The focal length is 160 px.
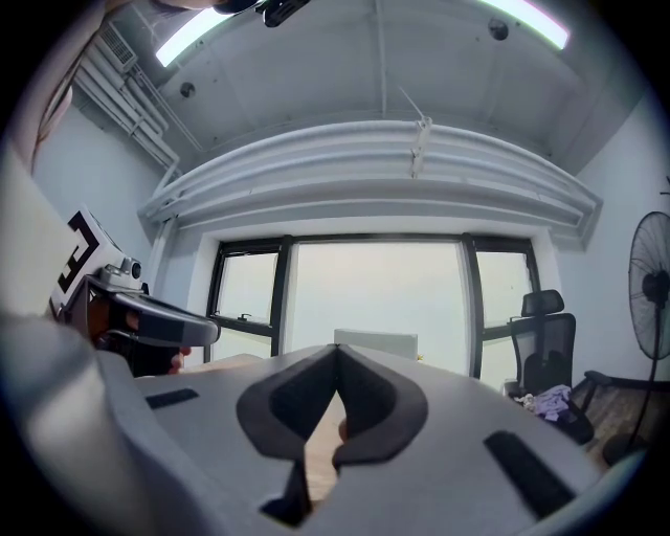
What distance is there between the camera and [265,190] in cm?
117.8

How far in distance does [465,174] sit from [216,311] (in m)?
2.638

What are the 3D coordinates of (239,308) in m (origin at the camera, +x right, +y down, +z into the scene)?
(-1.046, 0.435, 1.480)

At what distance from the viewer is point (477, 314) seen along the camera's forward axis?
1040 millimetres

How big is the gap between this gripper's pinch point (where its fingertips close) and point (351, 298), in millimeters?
1255

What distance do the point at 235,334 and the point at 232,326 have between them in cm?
8.8

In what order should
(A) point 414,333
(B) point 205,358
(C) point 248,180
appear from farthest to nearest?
(B) point 205,358 → (A) point 414,333 → (C) point 248,180

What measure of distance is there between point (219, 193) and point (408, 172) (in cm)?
153.8

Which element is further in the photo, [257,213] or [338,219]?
[257,213]

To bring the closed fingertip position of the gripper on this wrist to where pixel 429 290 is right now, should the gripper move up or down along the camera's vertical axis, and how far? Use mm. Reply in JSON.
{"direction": "down", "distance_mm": 150}

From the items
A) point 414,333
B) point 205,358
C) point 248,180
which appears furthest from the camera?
point 205,358

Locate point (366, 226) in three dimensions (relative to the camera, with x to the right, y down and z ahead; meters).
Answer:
(0.241, -0.342, 1.298)

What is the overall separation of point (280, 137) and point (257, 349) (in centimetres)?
169.1

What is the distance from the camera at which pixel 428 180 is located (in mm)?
1022

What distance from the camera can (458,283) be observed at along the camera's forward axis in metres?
1.221

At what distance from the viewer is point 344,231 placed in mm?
1411

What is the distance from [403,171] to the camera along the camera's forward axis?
92.6 cm

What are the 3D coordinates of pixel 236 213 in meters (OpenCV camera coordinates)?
(-1.036, -0.549, 1.392)

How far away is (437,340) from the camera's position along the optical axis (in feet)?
3.691

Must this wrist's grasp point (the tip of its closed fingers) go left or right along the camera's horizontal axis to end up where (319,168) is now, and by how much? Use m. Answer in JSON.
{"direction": "left", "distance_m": 0.116}

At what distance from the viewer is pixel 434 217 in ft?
3.467

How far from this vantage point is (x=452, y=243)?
1316 millimetres

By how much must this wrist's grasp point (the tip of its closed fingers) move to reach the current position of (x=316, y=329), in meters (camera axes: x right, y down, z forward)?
(-0.182, 0.487, 1.205)

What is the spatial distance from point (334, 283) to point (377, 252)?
47.8cm

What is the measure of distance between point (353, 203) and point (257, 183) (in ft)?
2.528

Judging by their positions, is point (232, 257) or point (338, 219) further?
point (232, 257)
